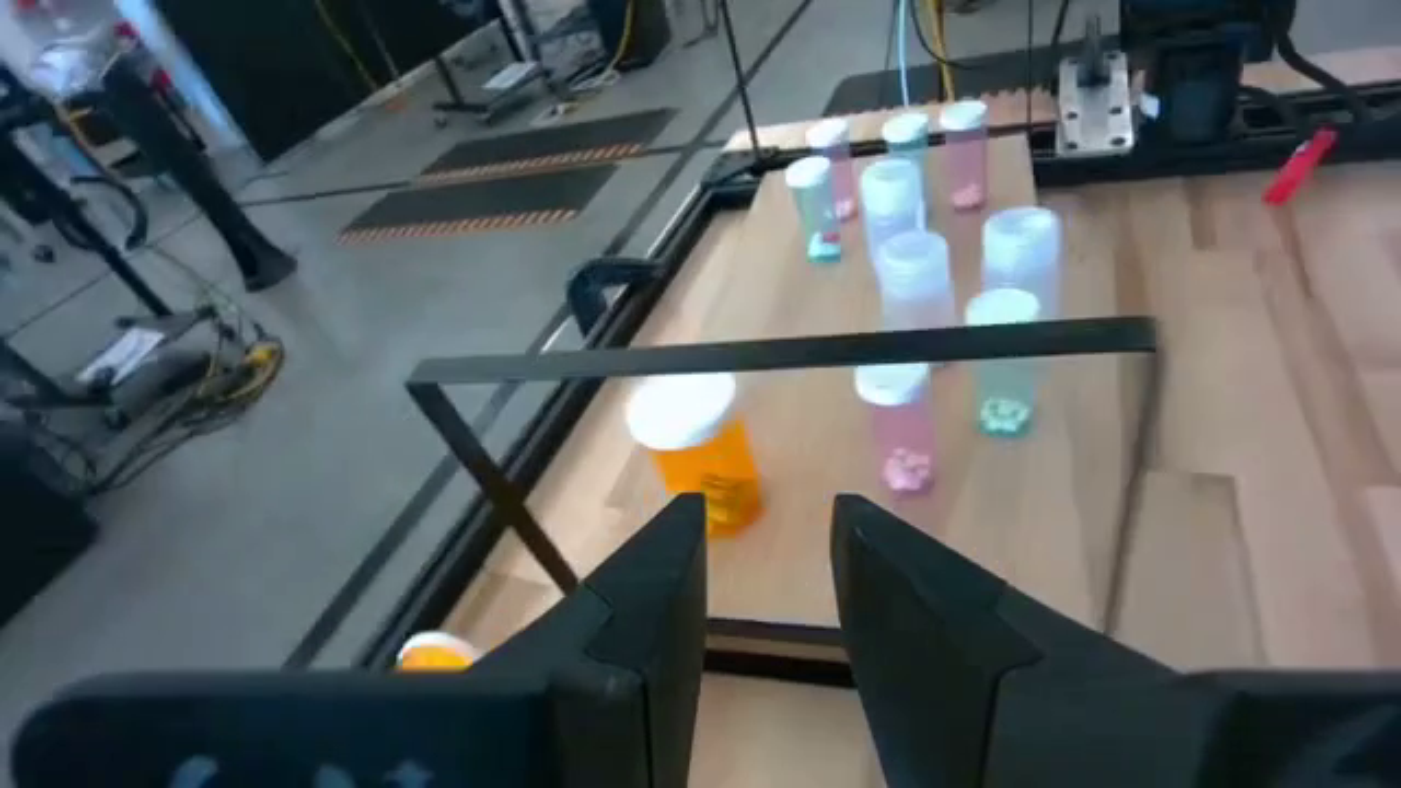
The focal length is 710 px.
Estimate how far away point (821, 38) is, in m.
3.485
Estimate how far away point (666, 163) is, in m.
2.823
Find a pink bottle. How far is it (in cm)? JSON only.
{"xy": [892, 384], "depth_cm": 26.5}
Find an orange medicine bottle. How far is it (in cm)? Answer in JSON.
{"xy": [684, 425], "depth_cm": 27.3}
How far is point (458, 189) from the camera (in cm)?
327.5
